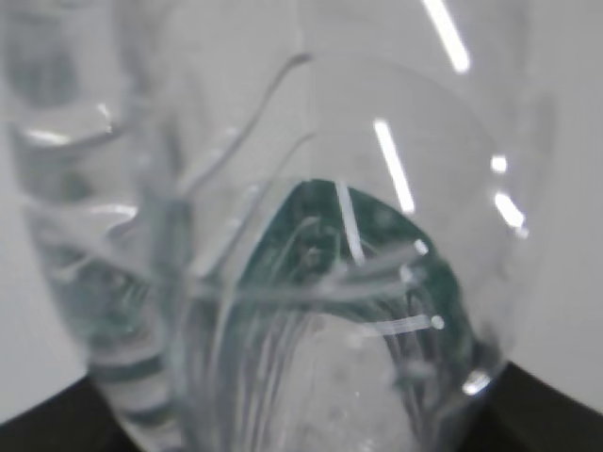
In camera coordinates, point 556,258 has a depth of 26.3 cm.
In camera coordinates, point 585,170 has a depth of 27.0 cm.
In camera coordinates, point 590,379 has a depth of 24.2 cm.
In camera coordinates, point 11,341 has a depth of 33.7 cm.
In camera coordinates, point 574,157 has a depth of 27.4 cm.
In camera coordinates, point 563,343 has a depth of 25.2 cm.
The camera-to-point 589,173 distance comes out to 26.8 cm.
